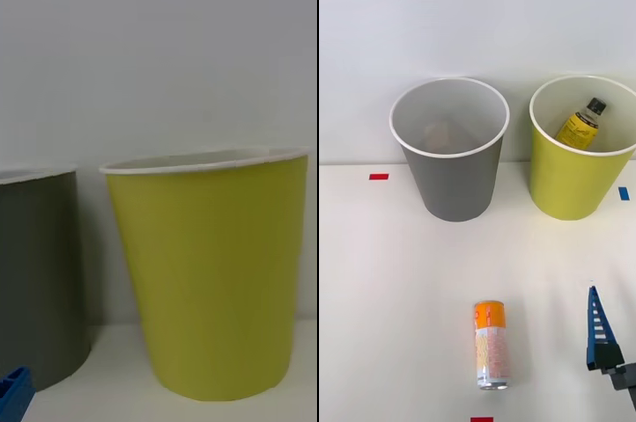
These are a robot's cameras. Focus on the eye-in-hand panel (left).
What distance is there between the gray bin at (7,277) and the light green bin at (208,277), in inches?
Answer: roughly 7.7 inches
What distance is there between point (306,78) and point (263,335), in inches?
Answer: roughly 11.3 inches
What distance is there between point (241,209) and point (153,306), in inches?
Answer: roughly 5.1 inches
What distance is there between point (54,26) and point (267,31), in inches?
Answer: roughly 9.5 inches
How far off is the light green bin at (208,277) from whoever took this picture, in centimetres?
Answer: About 34.4 centimetres.
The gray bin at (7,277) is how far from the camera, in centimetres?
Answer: About 39.6 centimetres from the camera.
